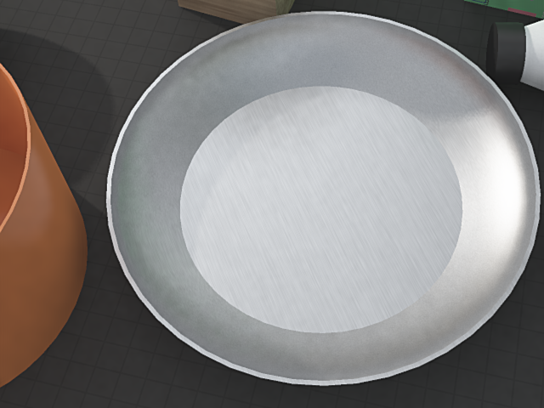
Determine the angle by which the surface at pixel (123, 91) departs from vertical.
90°.
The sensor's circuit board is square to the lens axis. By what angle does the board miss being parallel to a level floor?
29°.
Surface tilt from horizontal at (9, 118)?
89°.
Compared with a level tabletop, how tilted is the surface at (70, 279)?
88°.
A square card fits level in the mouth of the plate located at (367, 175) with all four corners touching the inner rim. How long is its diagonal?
0.19 metres.
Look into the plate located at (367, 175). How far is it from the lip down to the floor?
0.02 metres.
